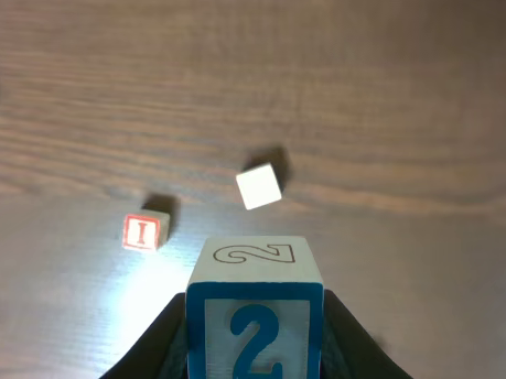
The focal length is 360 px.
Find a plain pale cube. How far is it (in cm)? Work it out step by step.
Position in the image: (257, 182)
Endpoints: (253, 168), (264, 204)
Apparent span = sqrt((264 - 253)**2 + (204 - 168)**2) = 38 px
True span ~ 3.1 cm
Depth = focal length * true span / apparent span = 360 * 3.1 / 38 = 29.4 cm
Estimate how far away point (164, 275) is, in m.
0.341
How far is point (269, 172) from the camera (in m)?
0.290
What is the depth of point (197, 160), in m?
0.327
